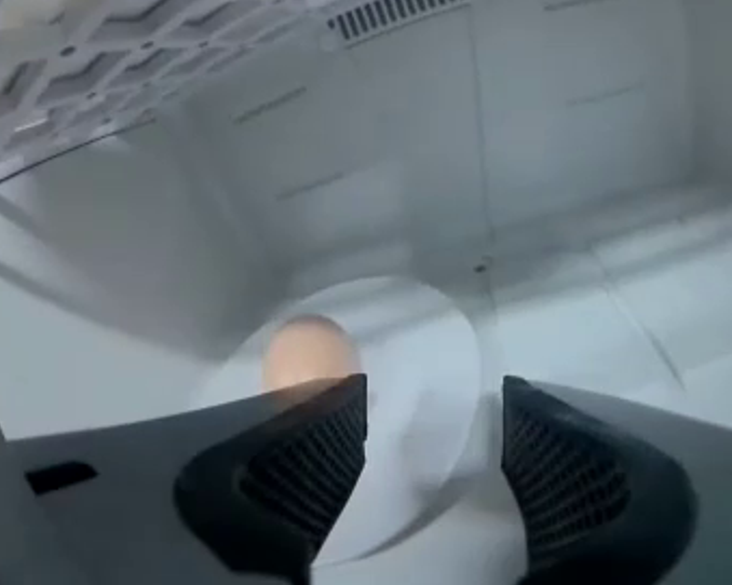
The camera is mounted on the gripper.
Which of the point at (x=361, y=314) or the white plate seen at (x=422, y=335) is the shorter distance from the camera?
The white plate seen at (x=422, y=335).
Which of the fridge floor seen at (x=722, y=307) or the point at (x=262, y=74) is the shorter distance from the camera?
The fridge floor seen at (x=722, y=307).
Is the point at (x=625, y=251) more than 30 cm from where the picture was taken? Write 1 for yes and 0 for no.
0
